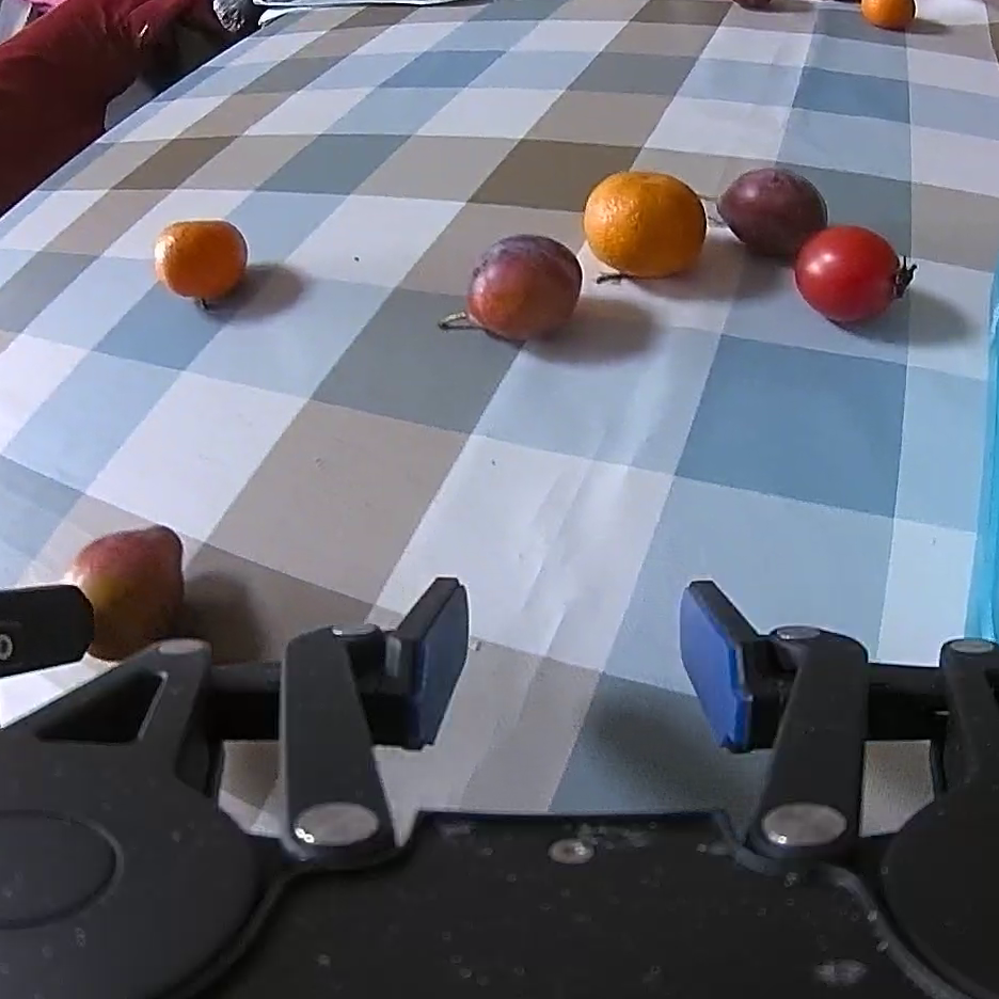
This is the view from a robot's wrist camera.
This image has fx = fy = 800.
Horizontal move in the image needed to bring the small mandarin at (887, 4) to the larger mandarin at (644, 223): left.
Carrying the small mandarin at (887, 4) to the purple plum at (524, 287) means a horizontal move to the left in the frame.
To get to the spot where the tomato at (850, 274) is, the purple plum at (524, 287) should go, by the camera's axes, 10.7 cm right, 0.5 cm up and 0.6 cm back.
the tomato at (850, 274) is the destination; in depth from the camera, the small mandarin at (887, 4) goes closer
